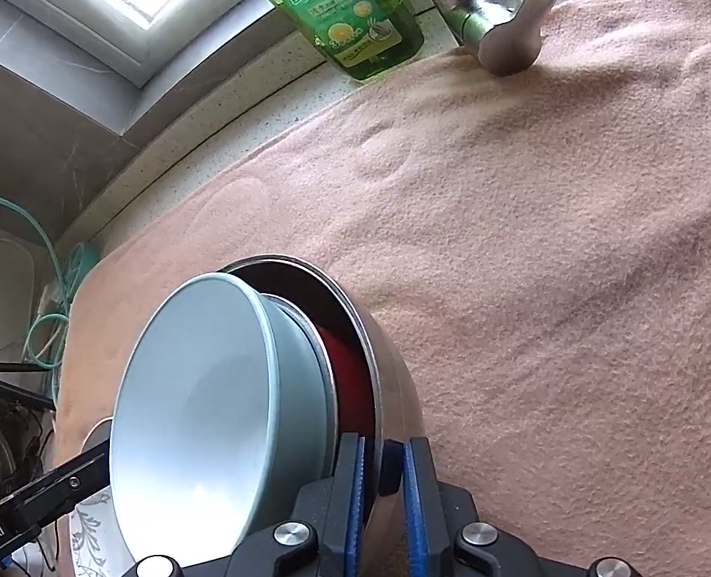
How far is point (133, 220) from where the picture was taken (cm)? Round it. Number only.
59
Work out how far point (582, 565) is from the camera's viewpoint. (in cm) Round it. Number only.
14
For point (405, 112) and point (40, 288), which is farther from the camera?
point (40, 288)
